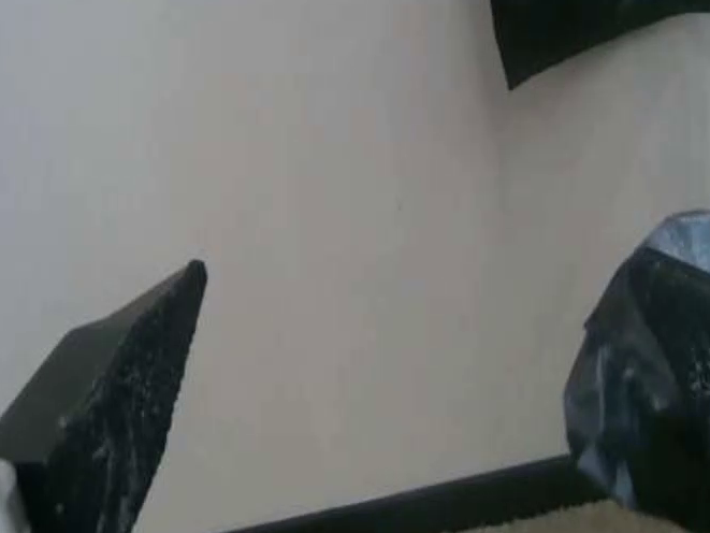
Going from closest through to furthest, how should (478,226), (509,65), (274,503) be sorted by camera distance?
(509,65), (478,226), (274,503)

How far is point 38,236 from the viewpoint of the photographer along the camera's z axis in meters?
0.621

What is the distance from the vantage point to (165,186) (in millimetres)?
588

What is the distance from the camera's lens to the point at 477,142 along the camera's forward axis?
1.784 ft

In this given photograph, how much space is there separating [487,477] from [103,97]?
0.556 metres

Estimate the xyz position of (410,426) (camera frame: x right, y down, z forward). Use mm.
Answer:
(69, 146, 653)

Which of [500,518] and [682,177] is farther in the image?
[500,518]

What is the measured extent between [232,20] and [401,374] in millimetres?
352

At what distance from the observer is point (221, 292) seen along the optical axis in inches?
24.40

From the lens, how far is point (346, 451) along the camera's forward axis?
0.672m

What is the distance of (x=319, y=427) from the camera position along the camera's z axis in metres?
0.664

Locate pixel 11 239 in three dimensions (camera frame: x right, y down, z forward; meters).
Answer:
(-0.402, -0.025, 0.625)

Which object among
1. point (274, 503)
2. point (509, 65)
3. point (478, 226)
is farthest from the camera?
point (274, 503)

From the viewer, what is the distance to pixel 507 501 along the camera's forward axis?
2.174 feet

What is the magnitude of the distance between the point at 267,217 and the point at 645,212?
41.0 centimetres

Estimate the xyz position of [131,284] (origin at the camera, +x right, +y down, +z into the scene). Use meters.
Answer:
(-0.262, 0.015, 0.626)

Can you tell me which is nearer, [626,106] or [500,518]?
[626,106]

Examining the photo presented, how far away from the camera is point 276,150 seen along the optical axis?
22.26 inches

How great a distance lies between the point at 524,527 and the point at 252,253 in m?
0.414

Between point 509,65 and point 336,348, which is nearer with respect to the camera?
point 509,65

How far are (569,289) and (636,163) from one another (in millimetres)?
123

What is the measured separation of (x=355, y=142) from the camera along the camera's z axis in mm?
555

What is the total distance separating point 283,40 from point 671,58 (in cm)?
39.2
